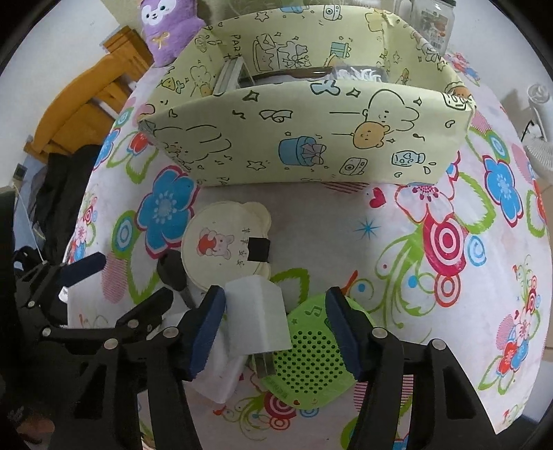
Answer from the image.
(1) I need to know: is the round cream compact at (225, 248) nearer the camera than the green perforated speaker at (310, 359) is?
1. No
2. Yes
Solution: 1.
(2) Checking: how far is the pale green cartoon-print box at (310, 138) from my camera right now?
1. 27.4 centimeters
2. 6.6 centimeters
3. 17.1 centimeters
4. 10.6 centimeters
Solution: 4.
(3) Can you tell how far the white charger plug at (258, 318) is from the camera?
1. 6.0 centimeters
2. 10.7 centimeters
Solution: 2.
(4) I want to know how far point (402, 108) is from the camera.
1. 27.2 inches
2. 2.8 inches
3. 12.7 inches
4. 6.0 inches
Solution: 2.
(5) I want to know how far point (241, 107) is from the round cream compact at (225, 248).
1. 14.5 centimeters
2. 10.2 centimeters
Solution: 2.
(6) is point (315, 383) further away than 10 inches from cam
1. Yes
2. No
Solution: 2.
